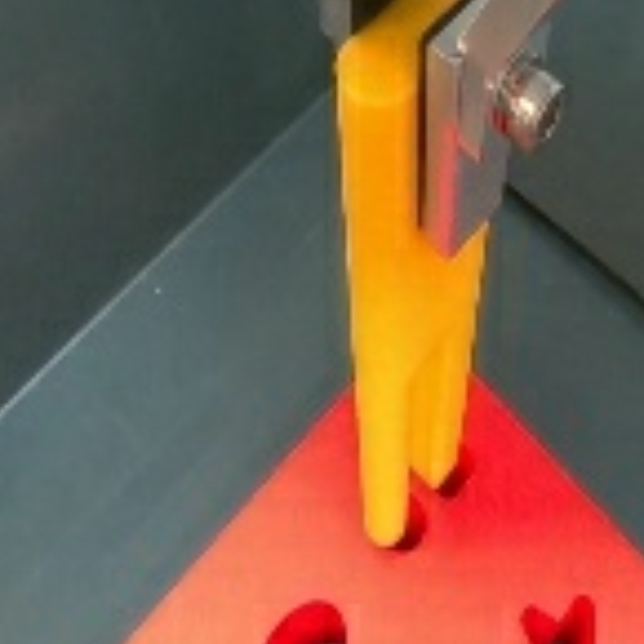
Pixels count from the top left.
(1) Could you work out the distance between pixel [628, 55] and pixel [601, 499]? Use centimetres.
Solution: 16.3
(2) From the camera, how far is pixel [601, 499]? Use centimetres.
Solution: 30.5
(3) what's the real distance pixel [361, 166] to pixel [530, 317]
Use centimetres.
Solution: 24.1
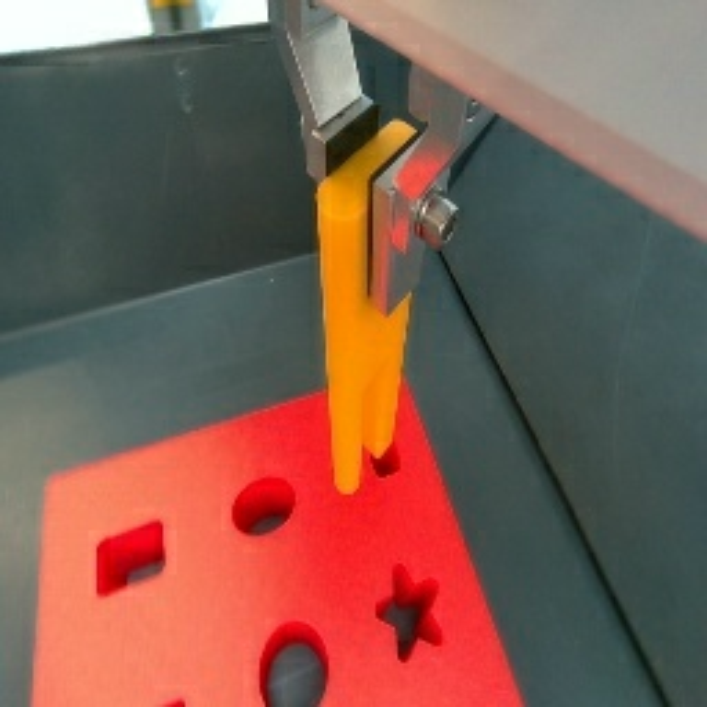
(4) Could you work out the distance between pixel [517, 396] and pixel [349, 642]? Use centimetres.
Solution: 20.9
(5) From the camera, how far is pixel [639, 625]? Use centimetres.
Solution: 27.5
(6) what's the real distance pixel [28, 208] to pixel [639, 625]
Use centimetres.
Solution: 47.5
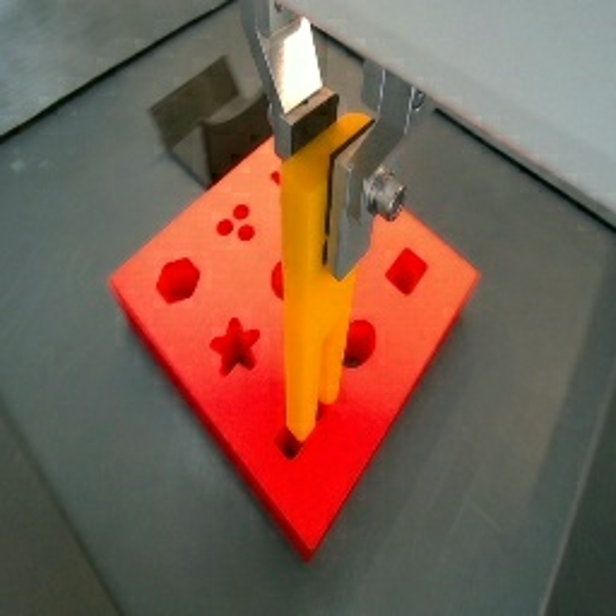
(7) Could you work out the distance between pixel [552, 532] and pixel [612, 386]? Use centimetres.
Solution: 13.3
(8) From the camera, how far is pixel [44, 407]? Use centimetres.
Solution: 31.4
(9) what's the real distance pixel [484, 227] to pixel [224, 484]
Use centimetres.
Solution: 34.3
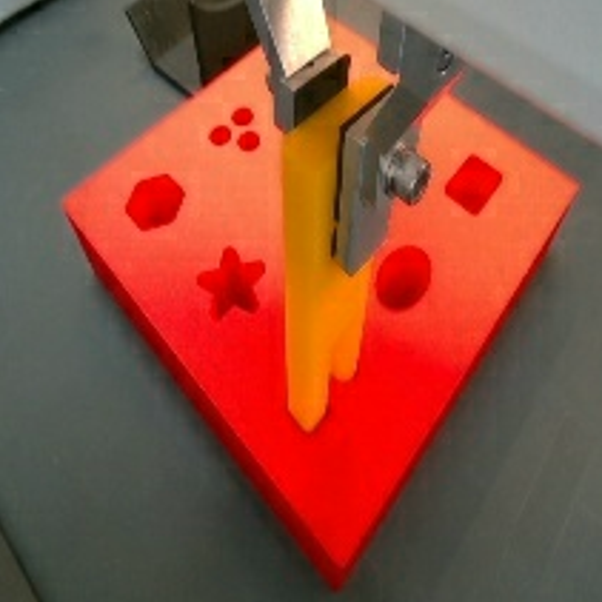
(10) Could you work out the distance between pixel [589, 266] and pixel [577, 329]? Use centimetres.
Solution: 4.4
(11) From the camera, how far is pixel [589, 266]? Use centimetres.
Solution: 30.6
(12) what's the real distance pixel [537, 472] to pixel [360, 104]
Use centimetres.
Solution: 20.1
